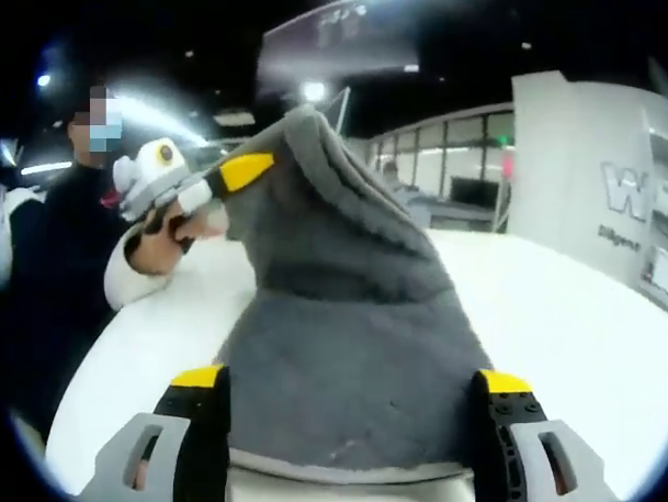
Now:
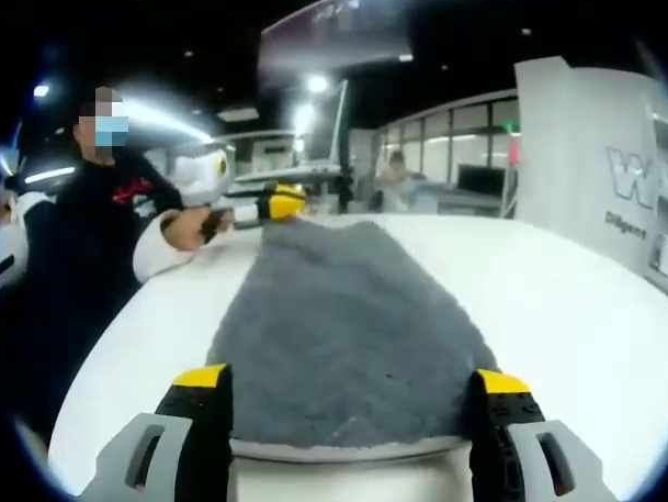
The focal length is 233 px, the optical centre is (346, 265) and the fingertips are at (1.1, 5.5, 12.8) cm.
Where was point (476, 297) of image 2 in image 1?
[475, 309]
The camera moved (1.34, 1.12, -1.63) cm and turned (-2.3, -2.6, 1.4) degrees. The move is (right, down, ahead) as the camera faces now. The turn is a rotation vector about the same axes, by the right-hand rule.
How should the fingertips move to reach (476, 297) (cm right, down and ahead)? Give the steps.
Same point in image 1: (475, 309)
Lens distortion: too large to triangulate
Depth by eye ~ 22.8 cm
Right of the camera ~ 14.4 cm
Down from the camera ~ 3.4 cm
From the fingertips = (right, down, depth) - fingertips = (14.4, 3.4, 22.8) - (1.1, 5.5, 12.8) = (13.3, -2.1, 10.0) cm
Would closing now pinch that exact spot? no
